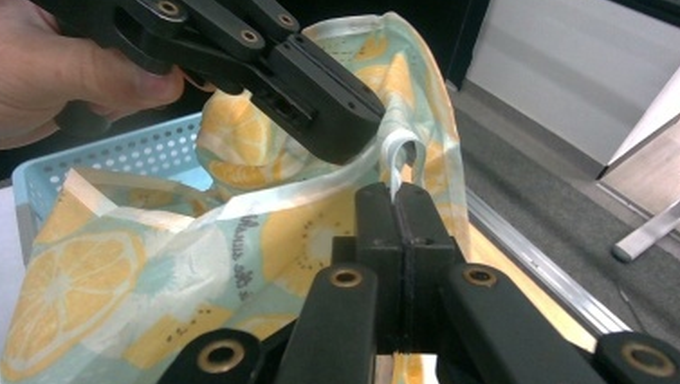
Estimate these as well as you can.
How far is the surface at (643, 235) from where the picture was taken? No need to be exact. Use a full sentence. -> In this image, the depth of the surface at (643, 235) is roughly 134 centimeters.
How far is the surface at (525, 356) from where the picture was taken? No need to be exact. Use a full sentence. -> In this image, the depth of the surface at (525, 356) is roughly 5 centimeters.
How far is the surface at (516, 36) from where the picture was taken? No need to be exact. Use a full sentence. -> In this image, the depth of the surface at (516, 36) is roughly 162 centimeters.
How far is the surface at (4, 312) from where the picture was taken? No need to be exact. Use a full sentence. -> In this image, the depth of the surface at (4, 312) is roughly 41 centimeters.
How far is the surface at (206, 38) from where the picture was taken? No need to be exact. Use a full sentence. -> In this image, the depth of the surface at (206, 38) is roughly 13 centimeters.
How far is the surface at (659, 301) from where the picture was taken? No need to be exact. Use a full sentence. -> In this image, the depth of the surface at (659, 301) is roughly 120 centimeters.
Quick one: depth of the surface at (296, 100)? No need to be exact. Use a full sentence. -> Seen from the camera, the surface at (296, 100) lies at a depth of 14 centimeters.
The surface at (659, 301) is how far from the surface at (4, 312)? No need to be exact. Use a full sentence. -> In the real scene, the surface at (4, 312) and the surface at (659, 301) are separated by 159 centimeters, point to point.
